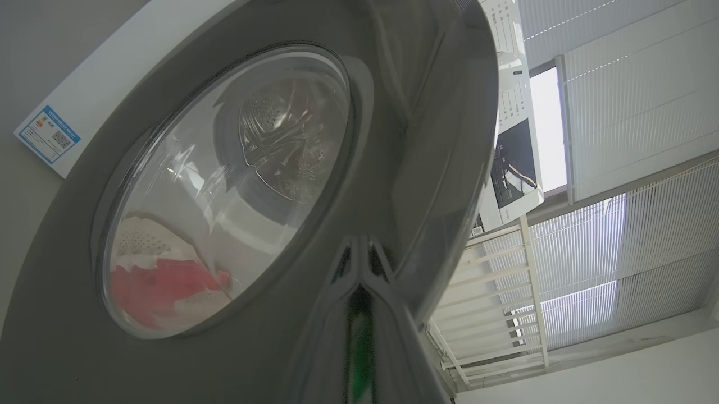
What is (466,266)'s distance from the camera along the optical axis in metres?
1.755

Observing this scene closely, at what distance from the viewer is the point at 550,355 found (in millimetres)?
2219

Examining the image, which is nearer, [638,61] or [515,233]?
[638,61]

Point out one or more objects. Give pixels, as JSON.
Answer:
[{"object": "small blue label", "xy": [47, 135]}]

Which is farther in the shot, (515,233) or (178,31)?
(515,233)

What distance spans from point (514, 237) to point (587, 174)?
0.508 metres

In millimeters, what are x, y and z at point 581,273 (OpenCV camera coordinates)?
(1504, 530, 1810)

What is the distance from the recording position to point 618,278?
1.815 meters

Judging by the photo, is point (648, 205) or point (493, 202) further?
point (648, 205)

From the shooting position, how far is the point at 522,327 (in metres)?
1.979

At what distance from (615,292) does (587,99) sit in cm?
151.2

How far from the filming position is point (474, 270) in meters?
1.764

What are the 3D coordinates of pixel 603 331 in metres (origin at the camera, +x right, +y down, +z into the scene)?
(1.961, 1.095, 2.116)

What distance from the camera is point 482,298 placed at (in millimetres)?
1884

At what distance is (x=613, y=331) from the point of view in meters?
2.104

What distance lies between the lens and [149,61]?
38.4 centimetres

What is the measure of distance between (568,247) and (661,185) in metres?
0.584

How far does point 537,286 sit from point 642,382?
1.121 metres
